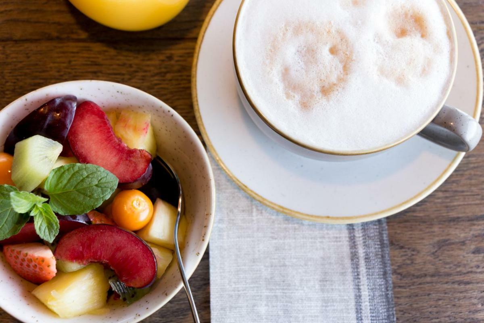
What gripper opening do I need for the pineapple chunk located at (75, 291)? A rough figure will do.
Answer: 2 centimetres
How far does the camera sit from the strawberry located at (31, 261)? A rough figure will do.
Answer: 32 centimetres
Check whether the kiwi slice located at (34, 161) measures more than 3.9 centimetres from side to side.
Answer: no
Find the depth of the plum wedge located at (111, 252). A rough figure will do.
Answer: 33 centimetres
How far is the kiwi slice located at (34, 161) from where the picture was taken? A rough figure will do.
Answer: 32 centimetres
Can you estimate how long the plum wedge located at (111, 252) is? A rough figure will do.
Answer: 5 centimetres
